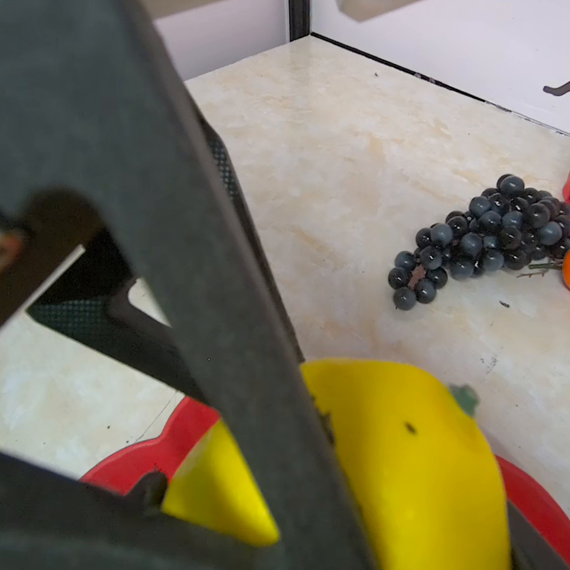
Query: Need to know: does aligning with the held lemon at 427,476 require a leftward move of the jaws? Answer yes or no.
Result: No.
